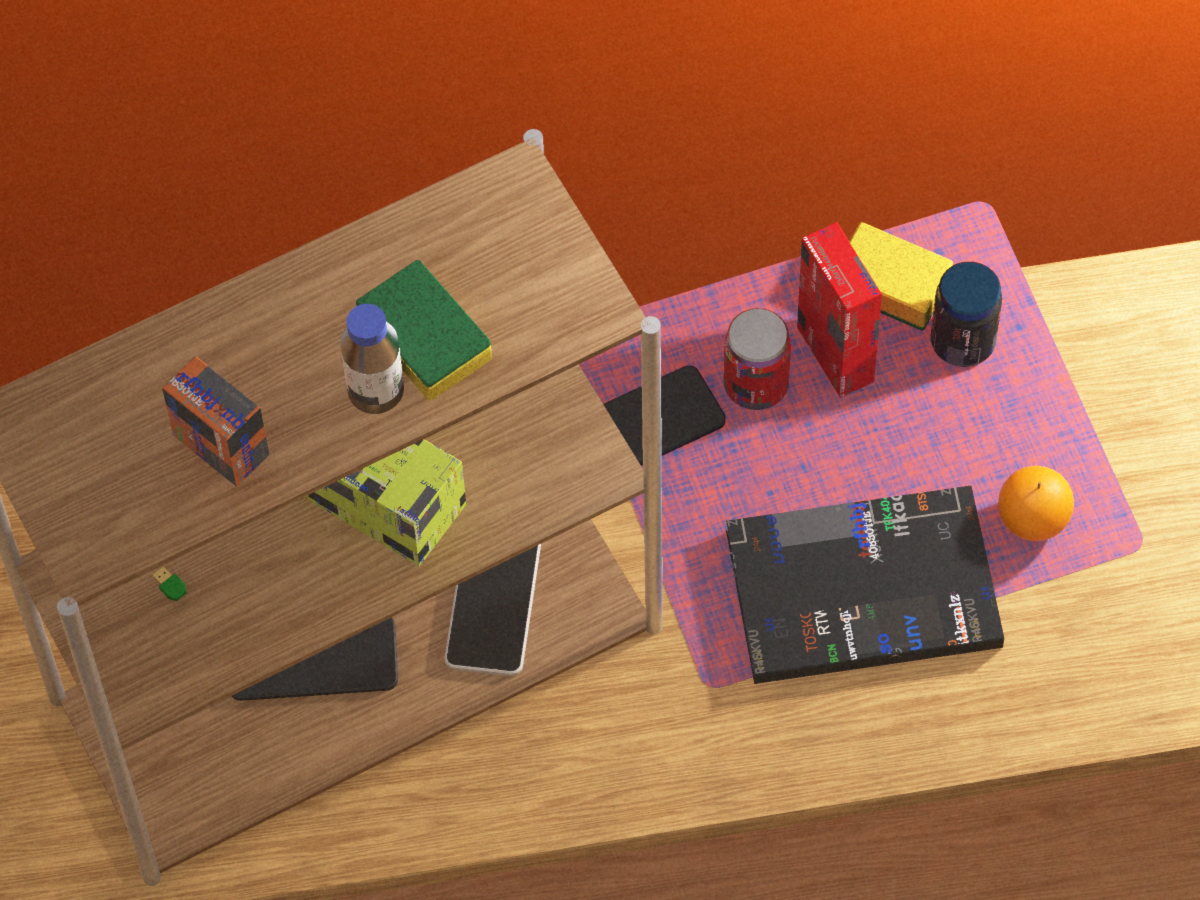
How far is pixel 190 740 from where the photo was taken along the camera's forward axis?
12.107 ft

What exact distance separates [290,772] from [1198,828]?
1248 mm

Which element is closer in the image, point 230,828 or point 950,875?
point 230,828

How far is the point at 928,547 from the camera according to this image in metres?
3.750

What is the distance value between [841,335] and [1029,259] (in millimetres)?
865

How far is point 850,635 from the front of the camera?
12.176 feet

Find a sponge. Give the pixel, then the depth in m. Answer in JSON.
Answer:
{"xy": [429, 330], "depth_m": 3.204}

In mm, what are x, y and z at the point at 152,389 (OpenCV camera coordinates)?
(-350, -47, 3217)

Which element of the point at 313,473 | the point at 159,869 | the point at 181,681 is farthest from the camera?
the point at 159,869

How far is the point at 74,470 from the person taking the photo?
3186mm

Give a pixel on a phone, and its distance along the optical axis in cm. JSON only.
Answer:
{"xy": [493, 617], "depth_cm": 373.2}

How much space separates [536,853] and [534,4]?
844 mm

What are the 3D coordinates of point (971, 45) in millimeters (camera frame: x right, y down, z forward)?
(375, -408, 4148)

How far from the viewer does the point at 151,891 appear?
3633 millimetres

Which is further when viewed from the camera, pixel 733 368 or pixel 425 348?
pixel 733 368

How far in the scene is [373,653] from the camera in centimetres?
371.7

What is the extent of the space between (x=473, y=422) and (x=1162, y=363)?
0.724 metres

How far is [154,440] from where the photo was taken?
3197 mm

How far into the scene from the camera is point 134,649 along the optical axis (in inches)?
134.79
